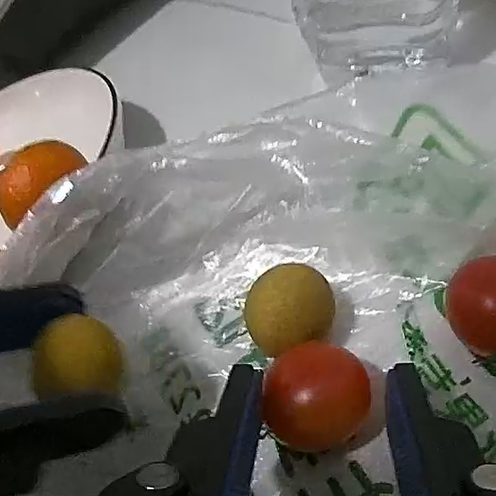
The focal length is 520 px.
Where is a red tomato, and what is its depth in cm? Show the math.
Position in the image: (318, 389)
Edges: (316, 341), (316, 451)
Size in the image = 451 - 341 = 110 px
Real size: about 2.7 cm
Distance = focal length * real size / size in the image = 520 * 2.7 / 110 = 12.8 cm
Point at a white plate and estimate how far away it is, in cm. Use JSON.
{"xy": [73, 106], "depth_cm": 23.3}
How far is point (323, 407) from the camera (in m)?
0.115
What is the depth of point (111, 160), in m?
0.144
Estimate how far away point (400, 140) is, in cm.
15.4
